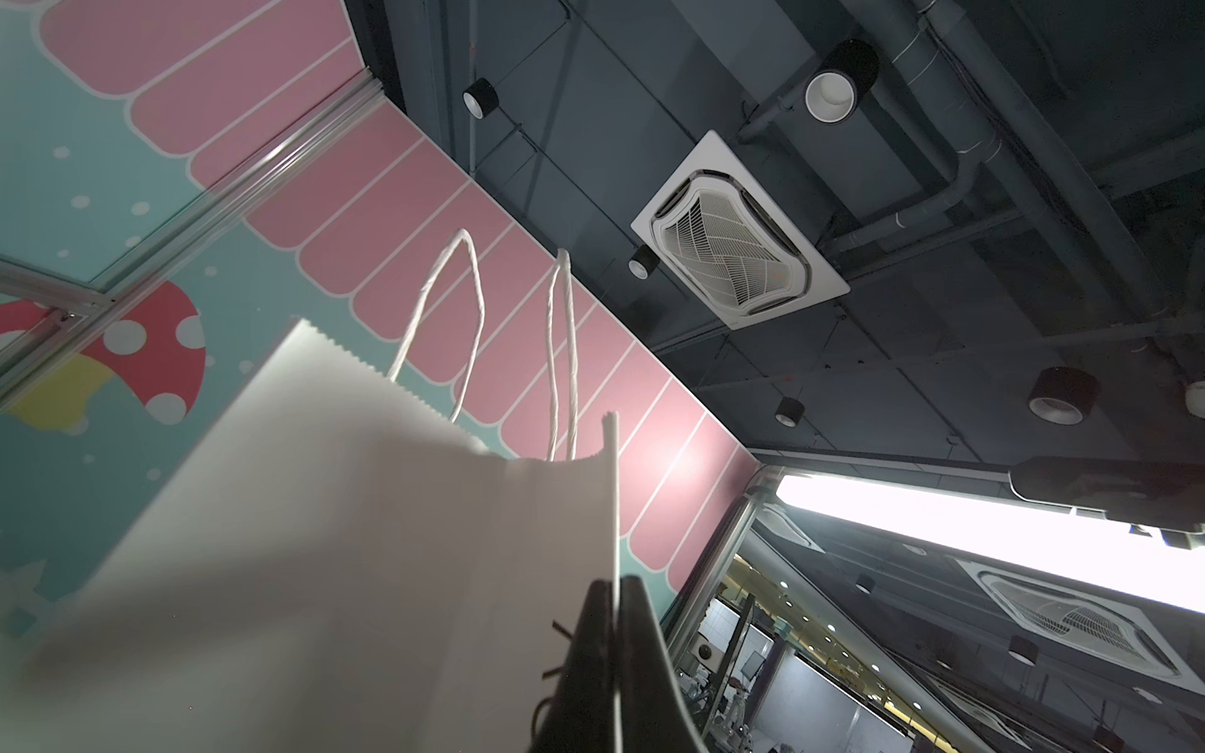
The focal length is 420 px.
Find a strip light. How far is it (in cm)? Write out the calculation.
Position in the image: (1089, 550)
Edges: (989, 557), (1003, 502)
Span in pixels = √((1003 − 989)² + (557 − 502)²) = 57 px
True span ≈ 6.1 cm
Distance = focal length × true span ÷ span in pixels = 420 × 6.1 ÷ 57 = 44.9 cm
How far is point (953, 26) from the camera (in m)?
1.168
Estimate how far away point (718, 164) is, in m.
1.909
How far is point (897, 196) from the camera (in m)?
1.730
